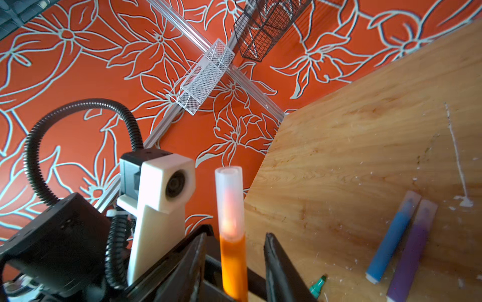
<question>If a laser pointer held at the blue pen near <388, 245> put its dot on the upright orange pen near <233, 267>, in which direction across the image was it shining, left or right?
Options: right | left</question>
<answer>left</answer>
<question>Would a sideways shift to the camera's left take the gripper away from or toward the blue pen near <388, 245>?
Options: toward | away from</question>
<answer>away from</answer>
